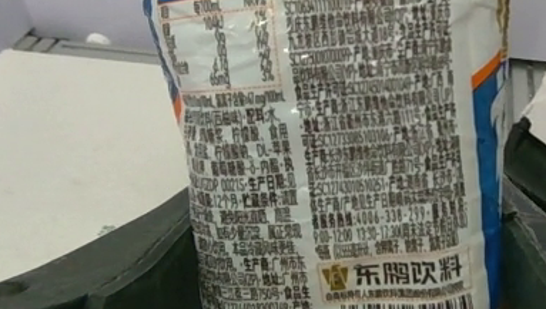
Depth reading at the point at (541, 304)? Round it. 8 cm
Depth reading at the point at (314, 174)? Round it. 9 cm
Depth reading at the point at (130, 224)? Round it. 11 cm
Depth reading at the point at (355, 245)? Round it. 9 cm
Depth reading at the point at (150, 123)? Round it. 84 cm
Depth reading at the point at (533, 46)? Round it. 81 cm
